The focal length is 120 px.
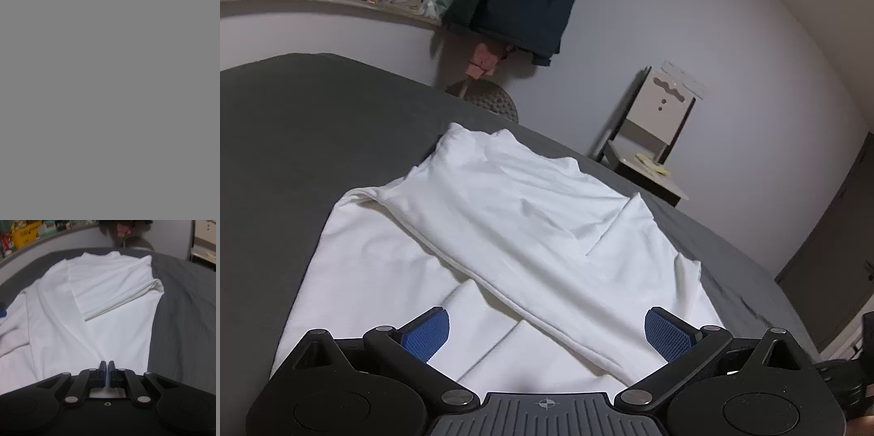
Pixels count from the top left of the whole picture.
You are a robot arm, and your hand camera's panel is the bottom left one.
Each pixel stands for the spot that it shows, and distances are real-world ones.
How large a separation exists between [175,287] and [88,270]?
0.827ft

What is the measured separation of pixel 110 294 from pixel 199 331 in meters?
0.19

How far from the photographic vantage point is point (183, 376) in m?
0.14

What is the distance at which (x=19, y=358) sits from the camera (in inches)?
7.36

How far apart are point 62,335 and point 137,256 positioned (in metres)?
0.40

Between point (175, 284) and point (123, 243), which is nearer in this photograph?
point (175, 284)

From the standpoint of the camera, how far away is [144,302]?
0.760 feet

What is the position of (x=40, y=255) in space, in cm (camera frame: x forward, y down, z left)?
(72.7, -56.8, 51.8)

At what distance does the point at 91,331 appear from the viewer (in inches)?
7.86

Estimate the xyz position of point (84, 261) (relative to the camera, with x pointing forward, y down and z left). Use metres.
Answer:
(0.416, -0.254, 0.090)

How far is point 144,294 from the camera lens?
0.24 m

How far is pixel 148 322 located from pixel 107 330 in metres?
0.07

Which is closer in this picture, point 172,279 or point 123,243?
point 172,279

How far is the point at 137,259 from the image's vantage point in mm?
361

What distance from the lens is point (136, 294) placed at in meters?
0.24

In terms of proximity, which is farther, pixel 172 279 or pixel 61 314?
pixel 172 279

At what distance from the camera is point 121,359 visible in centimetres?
16.7
